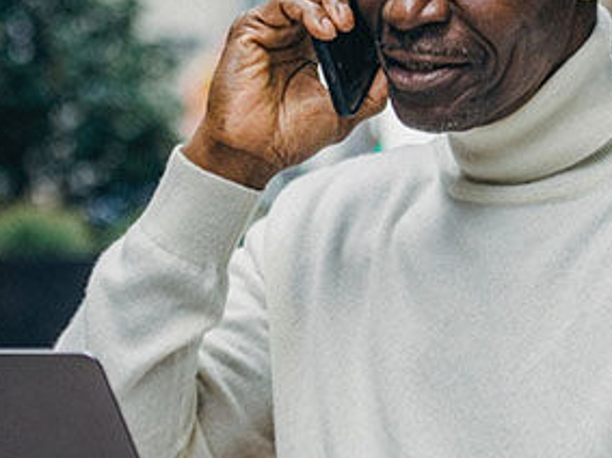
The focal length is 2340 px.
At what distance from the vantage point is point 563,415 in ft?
8.30

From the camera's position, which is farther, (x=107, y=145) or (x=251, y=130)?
(x=107, y=145)

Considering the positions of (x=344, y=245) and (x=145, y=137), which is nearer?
(x=344, y=245)

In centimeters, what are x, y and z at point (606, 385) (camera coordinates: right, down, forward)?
(32, 17, 251)

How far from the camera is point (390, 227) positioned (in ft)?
9.22

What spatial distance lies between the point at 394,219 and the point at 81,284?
23.8 feet

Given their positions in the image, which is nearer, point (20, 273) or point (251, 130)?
point (251, 130)

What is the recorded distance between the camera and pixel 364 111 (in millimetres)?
2729

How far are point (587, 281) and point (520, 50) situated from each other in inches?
10.4

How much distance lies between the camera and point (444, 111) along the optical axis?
8.44ft

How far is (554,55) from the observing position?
2.61 m

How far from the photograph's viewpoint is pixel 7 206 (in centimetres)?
1235

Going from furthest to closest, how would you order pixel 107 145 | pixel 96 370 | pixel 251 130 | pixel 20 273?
pixel 107 145 → pixel 20 273 → pixel 251 130 → pixel 96 370

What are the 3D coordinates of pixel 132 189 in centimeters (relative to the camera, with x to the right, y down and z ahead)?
(-93, -21, 1256)

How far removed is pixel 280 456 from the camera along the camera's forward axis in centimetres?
281

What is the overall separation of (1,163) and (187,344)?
33.0 feet

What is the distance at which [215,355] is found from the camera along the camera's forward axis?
293cm

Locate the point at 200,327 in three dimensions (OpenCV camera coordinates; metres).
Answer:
(-0.12, 0.11, 2.66)

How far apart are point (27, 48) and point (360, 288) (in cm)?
1009

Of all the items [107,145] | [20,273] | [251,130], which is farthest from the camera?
[107,145]

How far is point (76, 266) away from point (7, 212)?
969 millimetres

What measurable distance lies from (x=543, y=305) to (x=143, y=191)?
10181mm

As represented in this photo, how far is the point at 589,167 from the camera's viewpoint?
2.66m
